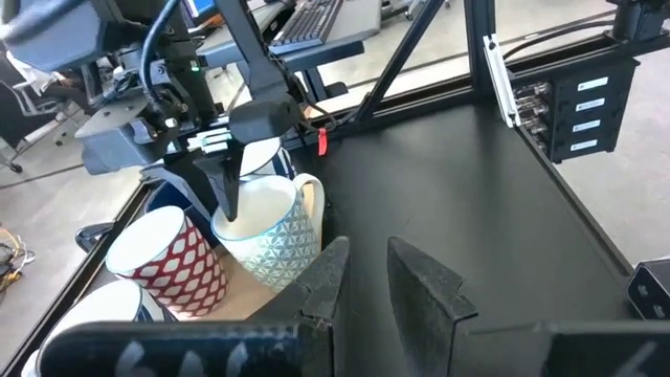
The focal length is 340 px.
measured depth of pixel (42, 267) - 236.8 cm.
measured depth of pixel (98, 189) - 305.5 cm.
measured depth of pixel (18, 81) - 388.0 cm.
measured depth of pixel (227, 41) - 97.5 cm.
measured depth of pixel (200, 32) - 110.5 cm.
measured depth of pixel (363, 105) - 62.0 cm.
